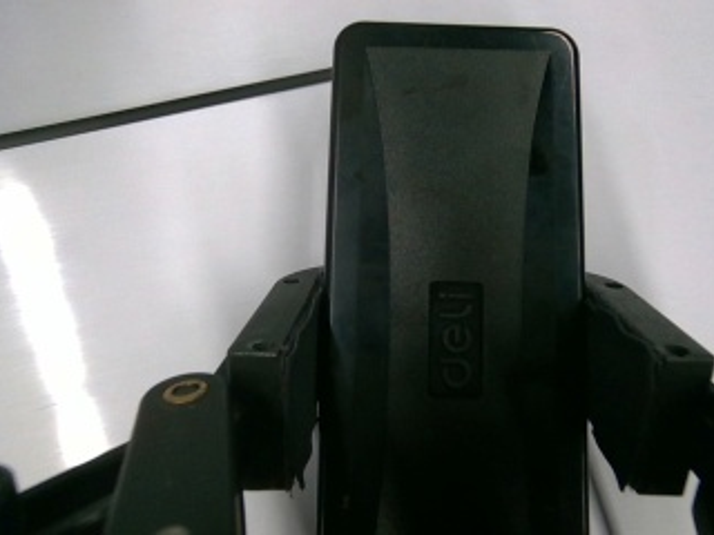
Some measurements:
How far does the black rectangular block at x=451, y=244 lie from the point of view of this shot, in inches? That's 3.1 inches.
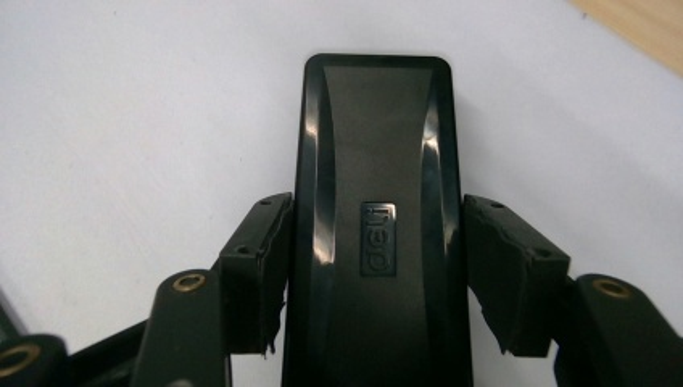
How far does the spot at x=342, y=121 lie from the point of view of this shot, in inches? That's 3.4 inches.
